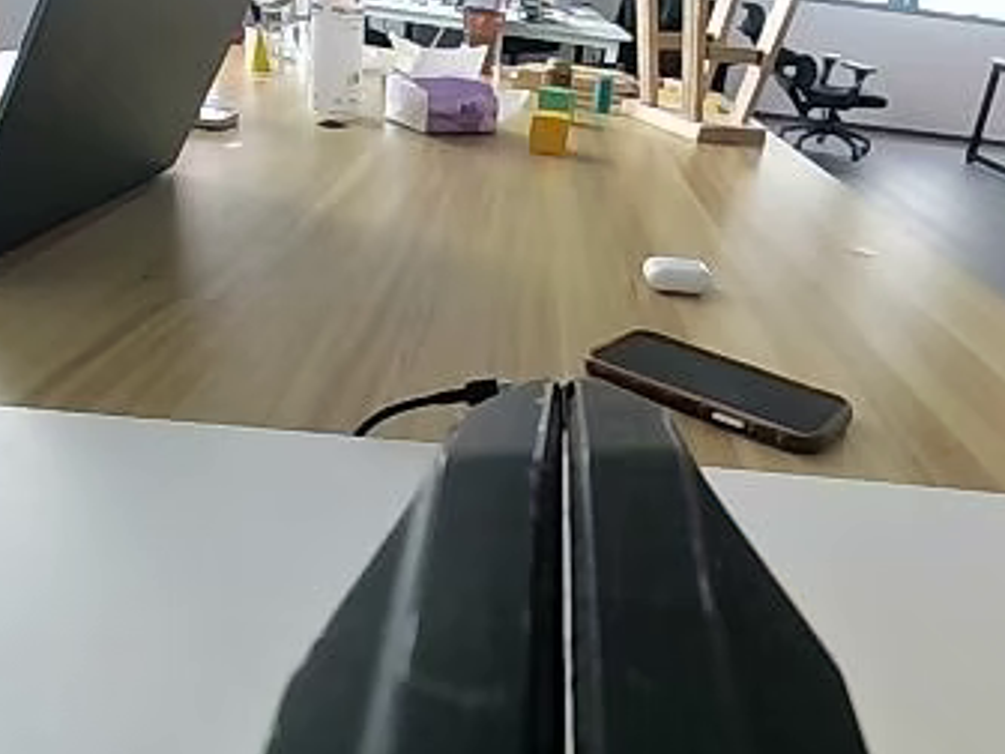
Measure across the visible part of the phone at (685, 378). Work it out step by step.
Real size ≈ 15.8 cm
Opposite edges: (594, 347), (845, 434)
Size in the image = sqrt((845 - 594)^2 + (434 - 347)^2) = 266 px
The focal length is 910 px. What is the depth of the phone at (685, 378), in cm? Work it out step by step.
Distance from the camera = focal length * real size / size in the image = 910 * 15.8 / 266 = 54.1 cm
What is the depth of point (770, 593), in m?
0.067
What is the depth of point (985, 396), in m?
0.595
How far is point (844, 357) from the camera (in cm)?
63.7
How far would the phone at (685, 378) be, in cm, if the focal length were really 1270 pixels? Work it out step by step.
Distance from the camera = focal length * real size / size in the image = 1270 * 15.8 / 266 = 75.4 cm
